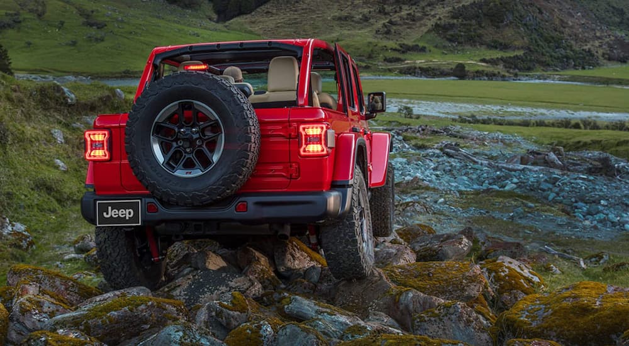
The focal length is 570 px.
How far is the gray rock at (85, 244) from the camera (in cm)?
837.5
